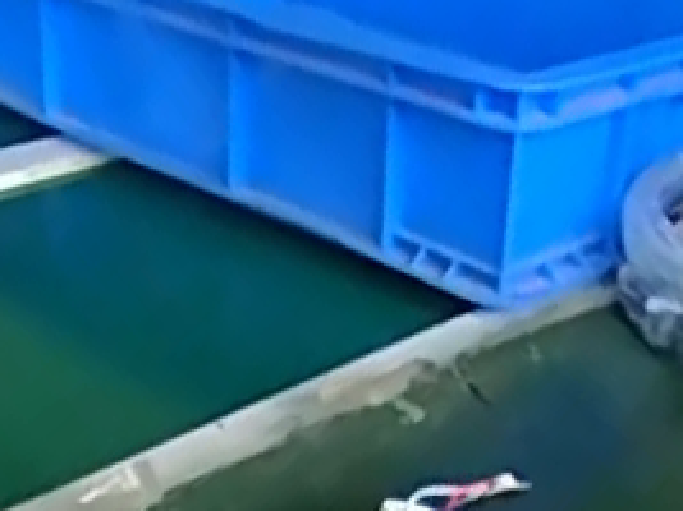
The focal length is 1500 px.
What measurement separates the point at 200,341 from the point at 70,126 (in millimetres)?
182

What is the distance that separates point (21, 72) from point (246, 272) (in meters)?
0.242

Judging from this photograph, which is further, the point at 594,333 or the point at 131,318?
the point at 131,318

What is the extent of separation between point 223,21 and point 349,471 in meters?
0.304

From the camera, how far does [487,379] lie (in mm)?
656

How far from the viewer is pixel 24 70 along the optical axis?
0.973 metres

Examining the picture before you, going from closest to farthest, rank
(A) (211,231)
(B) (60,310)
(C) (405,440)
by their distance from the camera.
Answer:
(C) (405,440)
(A) (211,231)
(B) (60,310)

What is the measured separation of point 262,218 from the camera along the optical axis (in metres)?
0.830

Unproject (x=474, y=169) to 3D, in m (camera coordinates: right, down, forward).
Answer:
(0.063, -0.041, 0.716)

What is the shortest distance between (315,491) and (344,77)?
9.50 inches

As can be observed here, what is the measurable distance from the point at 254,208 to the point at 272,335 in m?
0.074

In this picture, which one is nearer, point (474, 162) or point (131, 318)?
point (474, 162)

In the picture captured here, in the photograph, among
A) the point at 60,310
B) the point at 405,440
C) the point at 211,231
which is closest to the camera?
the point at 405,440

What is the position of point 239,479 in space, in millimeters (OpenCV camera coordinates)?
(-39, 85, 569)

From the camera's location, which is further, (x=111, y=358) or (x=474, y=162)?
(x=111, y=358)

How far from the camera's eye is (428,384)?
0.641 m

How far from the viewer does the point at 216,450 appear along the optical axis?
0.606 meters

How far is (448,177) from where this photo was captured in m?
0.730

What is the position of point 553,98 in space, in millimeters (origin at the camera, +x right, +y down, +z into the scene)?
(97, -72, 688)

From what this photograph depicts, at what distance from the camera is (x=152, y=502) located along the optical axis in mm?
535

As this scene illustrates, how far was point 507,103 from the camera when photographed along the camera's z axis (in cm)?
68.6

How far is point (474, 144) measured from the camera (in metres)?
0.709

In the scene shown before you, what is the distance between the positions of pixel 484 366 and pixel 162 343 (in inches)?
11.65
